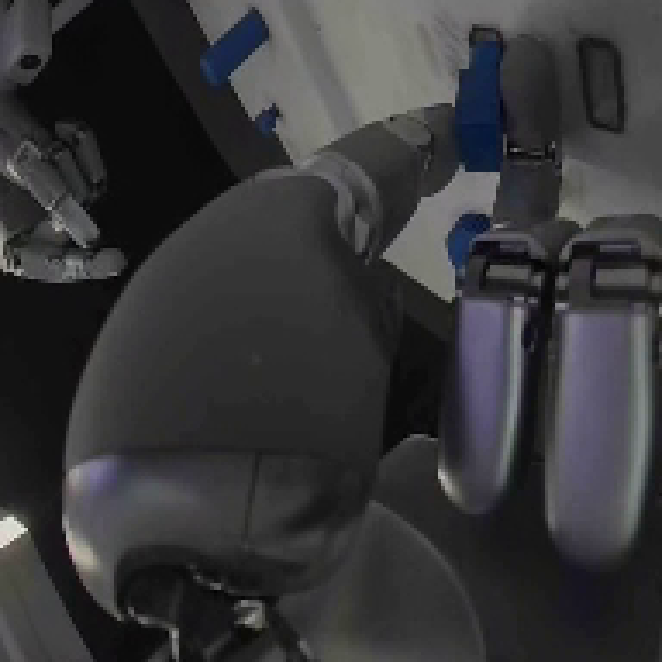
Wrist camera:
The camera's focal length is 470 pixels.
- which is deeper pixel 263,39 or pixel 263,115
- Pixel 263,115, I'd say.
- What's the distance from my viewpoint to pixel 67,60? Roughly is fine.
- About 0.94 m from the camera.
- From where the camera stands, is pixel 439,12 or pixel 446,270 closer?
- Pixel 439,12.
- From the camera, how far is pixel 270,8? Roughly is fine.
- Somewhere near 0.20 m.
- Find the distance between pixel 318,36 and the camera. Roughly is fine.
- The depth is 0.21 m.
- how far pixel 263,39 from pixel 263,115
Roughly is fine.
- Straight line: 0.07 m.
